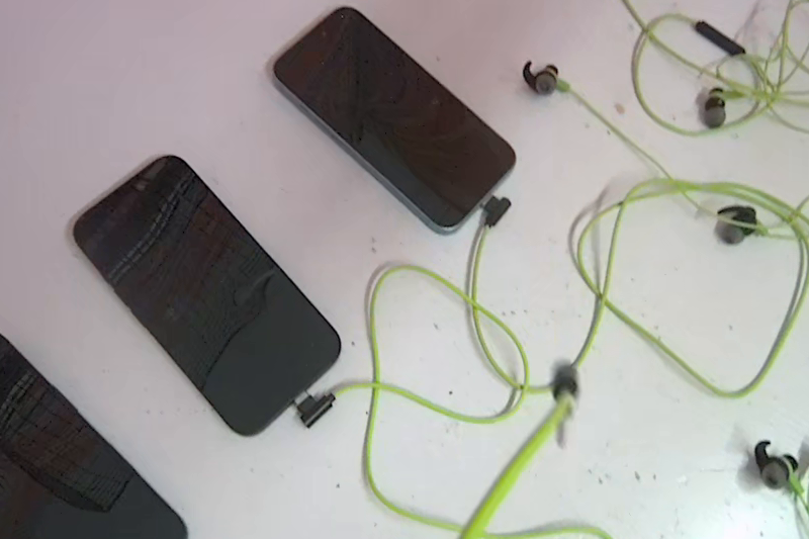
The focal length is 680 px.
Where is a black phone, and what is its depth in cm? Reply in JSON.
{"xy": [370, 96], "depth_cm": 40.7}
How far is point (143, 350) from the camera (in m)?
0.352
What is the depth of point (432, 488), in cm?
34.2
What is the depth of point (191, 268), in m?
0.362
